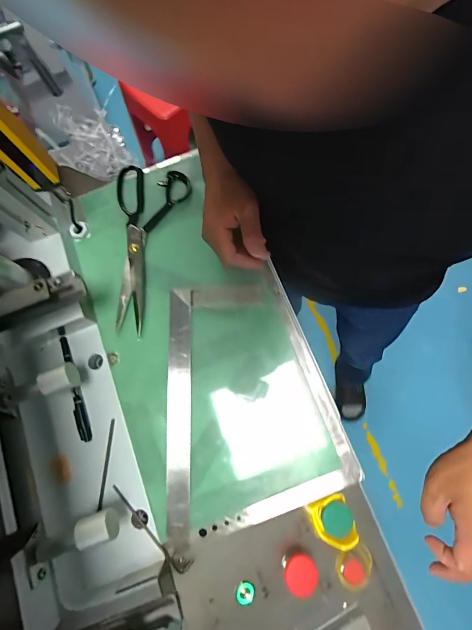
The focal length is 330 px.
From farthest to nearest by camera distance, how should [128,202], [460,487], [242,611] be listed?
[128,202] > [242,611] > [460,487]

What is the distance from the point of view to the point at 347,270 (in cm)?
42.6

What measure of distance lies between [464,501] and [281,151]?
0.431 meters

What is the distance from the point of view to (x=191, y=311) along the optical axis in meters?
0.442

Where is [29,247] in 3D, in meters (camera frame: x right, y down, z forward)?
(-0.285, -0.092, 0.457)

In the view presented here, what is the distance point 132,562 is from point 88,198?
493mm

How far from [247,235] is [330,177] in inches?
5.21

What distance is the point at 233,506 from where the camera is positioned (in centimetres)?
39.0

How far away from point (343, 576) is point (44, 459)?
387 mm

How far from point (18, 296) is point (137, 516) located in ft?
0.948

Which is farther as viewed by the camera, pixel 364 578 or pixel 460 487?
pixel 364 578

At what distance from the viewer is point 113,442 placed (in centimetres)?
41.9

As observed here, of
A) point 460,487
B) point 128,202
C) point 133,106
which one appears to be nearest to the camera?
point 460,487

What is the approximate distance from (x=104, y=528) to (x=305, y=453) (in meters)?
0.231

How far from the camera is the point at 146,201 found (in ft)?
1.600

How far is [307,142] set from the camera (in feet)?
1.325

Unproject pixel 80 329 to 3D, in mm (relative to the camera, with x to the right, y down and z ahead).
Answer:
(-213, 19, 455)

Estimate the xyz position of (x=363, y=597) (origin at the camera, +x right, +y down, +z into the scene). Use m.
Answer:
(0.156, 0.344, 0.404)

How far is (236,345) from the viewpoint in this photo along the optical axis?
0.424 m

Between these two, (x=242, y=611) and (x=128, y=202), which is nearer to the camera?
(x=242, y=611)

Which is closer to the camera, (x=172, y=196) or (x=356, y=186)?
(x=356, y=186)

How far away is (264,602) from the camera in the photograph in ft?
1.266

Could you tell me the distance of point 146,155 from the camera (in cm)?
154.0
